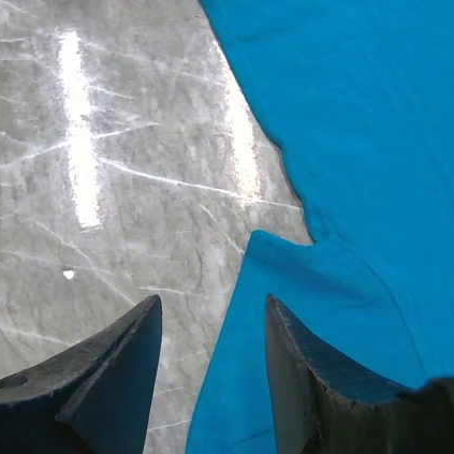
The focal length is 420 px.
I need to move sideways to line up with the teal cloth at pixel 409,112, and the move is 5 inches right.
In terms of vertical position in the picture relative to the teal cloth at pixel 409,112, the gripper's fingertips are further down.
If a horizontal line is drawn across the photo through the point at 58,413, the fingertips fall above it.
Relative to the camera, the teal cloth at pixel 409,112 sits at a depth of 12 inches.
